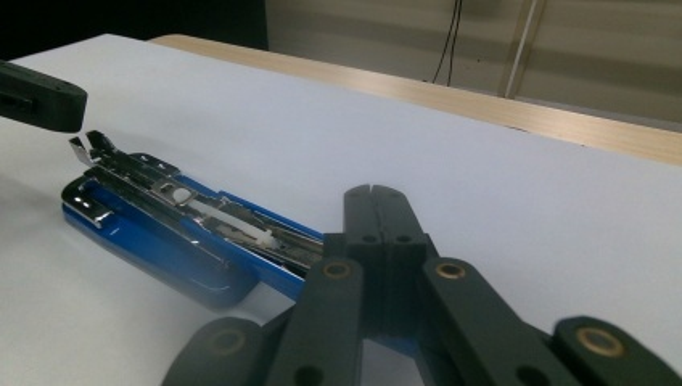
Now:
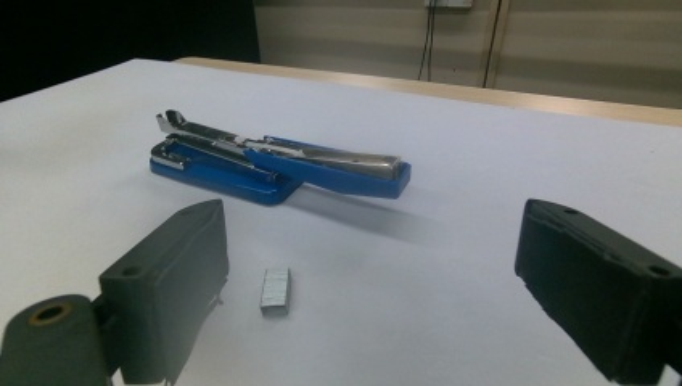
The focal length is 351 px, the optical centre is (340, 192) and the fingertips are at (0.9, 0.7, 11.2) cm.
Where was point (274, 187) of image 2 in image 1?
[225, 281]
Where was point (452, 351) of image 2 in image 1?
out of view
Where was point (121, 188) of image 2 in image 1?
[12, 244]
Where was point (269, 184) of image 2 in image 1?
[219, 273]
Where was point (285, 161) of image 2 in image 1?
[240, 251]
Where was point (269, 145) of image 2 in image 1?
[222, 213]
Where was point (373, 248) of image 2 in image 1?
out of view
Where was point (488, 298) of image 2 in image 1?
out of view
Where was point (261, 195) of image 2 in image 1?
[205, 293]
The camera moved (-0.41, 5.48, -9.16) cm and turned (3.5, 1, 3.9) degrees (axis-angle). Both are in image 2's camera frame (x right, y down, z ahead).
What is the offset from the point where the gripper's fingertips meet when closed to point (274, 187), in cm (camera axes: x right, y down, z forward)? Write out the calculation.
Same point in image 1: (225, 281)
Lens distortion: small
Without the rotation = (225, 281) rotated by (-3.5, -1, -3.9) degrees = (223, 313)
Parallax in y = 313 − 187 = 126 px
Pixels from centre = 313 − 192 = 121 px
Depth = (focal length × move down − pixels from centre × move ahead) ÷ parallax = (351 × 5.48 − 121 × (-9.16)) ÷ 126 = (1923.48 − (-1108.36)) ÷ 126 = 3031.84 ÷ 126 = 24.1 cm
Right of the camera = (x − centre x) × depth ÷ focal length = (274 − 340) × 24.1 ÷ 351 = -4.5 cm
Down from the camera = (y − centre y) × depth ÷ focal length = (187 − 192) × 24.1 ÷ 351 = -0.3 cm
Offset = (right, down, depth) − fingertips = (-4.5, -0.3, 24.1) − (0.9, 0.7, 11.2) = (-5.4, -1.0, 12.9) cm
Between the fingers? no
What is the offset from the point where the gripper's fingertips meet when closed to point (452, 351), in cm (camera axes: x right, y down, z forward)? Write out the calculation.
Same point in image 1: out of view, so can't triangulate
Depth ≈ 15.1 cm
Right of the camera = (x − centre x) × depth ÷ focal length = (452 − 340) × 15.1 ÷ 351 = 4.8 cm
Down from the camera = (y − centre y) × depth ÷ focal length = (351 − 192) × 15.1 ÷ 351 = 6.8 cm
Offset = (right, down, depth) − fingertips = (4.8, 6.8, 15.1) − (0.9, 0.7, 11.2) = (3.9, 6.1, 3.9) cm
Between the fingers? no
